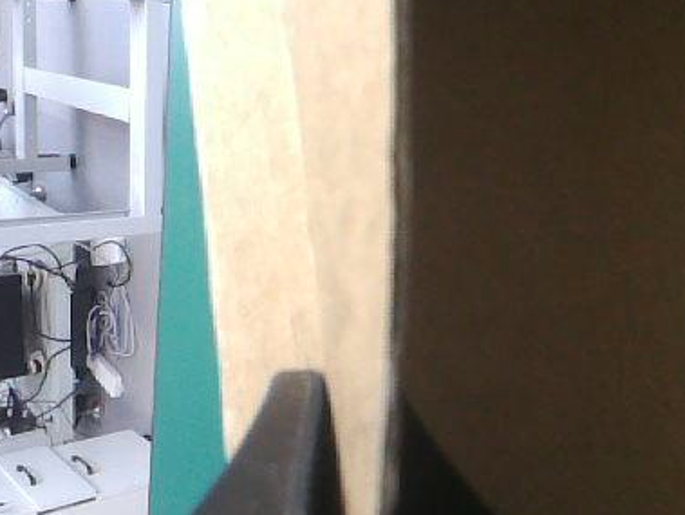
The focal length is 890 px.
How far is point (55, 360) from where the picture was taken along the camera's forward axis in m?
2.58

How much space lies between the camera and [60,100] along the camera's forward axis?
2424mm

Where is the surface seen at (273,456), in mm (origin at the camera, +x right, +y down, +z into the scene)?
(-7, 20, 94)

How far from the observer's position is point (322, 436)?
0.10m

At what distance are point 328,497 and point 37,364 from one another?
106.59 inches

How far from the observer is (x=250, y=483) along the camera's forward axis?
0.09 m

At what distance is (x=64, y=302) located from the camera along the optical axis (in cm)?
250.5

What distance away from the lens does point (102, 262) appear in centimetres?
249.9

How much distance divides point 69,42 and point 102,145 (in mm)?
395

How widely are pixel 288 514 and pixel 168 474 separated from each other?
1.820 ft

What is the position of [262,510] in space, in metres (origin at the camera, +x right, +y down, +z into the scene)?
(-0.007, 0.023, 0.084)

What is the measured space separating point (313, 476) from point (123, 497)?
2072 mm

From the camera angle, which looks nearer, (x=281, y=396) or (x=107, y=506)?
(x=281, y=396)

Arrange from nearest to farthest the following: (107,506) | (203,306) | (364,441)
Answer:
(364,441), (203,306), (107,506)

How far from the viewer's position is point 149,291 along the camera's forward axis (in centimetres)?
232.6

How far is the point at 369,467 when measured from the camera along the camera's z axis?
9.3 cm

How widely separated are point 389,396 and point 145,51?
1963 millimetres

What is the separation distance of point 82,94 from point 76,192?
480mm

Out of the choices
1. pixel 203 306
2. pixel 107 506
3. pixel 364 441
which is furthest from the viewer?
pixel 107 506

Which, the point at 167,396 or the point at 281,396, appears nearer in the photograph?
the point at 281,396

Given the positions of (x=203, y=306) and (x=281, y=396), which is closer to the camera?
(x=281, y=396)

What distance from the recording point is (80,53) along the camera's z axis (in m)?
2.60

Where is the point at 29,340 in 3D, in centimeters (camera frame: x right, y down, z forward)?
(-90.4, 23.9, 260.3)
